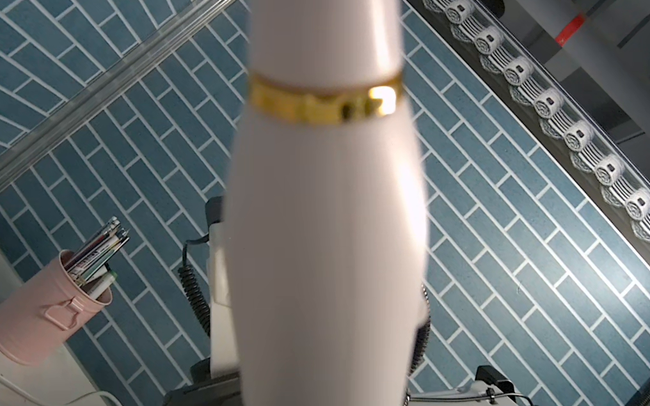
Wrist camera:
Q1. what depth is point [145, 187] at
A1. 75.6 centimetres

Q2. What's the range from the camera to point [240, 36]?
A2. 79.4 centimetres

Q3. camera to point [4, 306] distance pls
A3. 54.8 centimetres

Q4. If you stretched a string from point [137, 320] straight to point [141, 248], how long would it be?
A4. 11.0 centimetres

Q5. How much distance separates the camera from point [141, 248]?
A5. 74.3 centimetres

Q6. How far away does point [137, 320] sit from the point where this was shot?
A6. 72.9 centimetres

